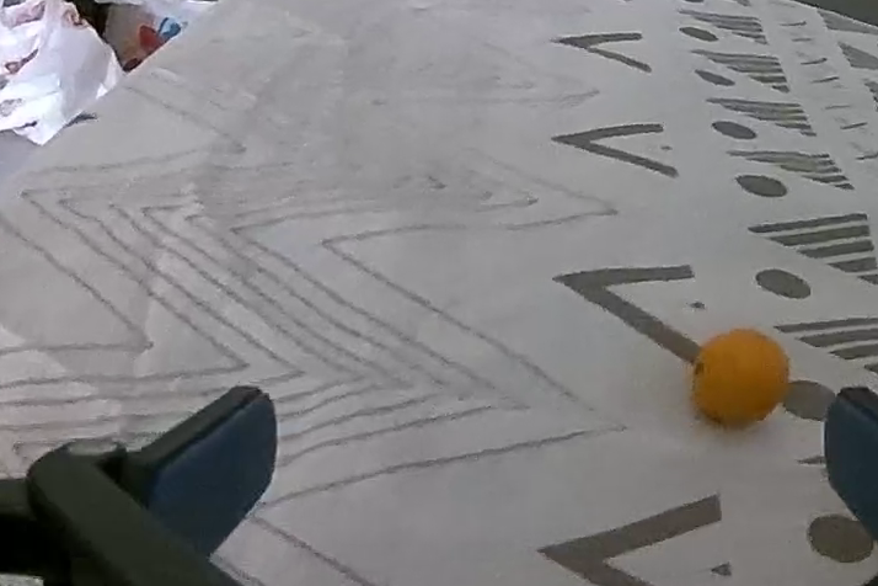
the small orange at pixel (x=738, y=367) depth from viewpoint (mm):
226
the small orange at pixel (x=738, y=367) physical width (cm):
2.5
